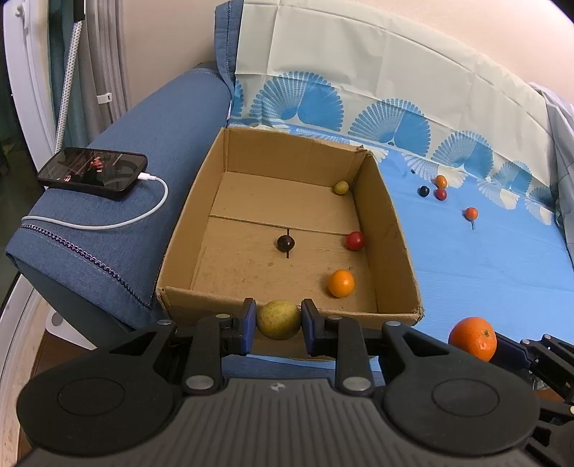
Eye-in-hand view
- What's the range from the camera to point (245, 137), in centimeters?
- approx. 46.2 centimeters
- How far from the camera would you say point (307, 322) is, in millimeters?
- approx. 115 millimeters
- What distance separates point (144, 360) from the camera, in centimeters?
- approx. 6.4 centimeters
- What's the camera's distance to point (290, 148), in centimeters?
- approx. 47.6 centimeters
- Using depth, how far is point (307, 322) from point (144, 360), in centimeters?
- approx. 7.3 centimeters
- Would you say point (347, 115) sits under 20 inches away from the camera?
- no
